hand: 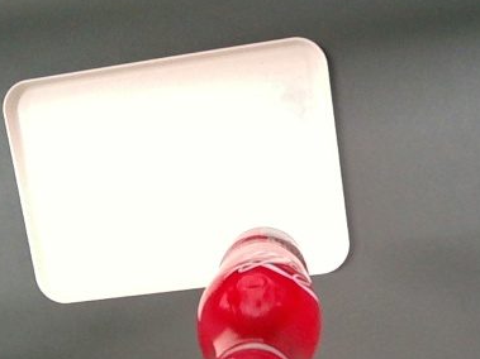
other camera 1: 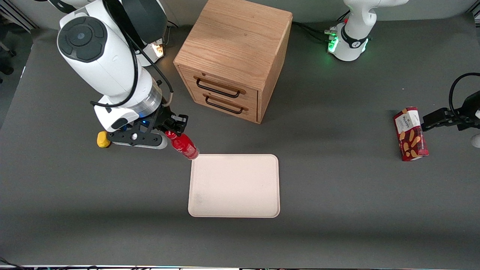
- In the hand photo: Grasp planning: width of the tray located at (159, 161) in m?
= 0.266
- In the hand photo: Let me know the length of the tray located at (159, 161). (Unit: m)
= 0.378
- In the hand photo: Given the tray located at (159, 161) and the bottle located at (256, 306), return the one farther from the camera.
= tray
